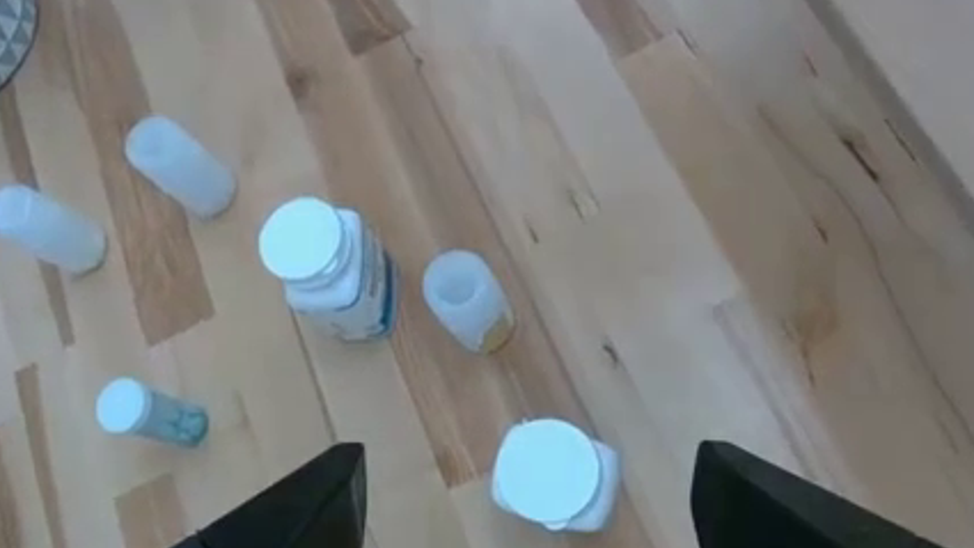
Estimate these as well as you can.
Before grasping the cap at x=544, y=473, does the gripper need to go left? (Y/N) N
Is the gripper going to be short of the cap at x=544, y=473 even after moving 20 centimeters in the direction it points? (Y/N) N
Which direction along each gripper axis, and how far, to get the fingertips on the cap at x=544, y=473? 1.8 centimeters right; 8.7 centimeters down; 15.1 centimeters forward
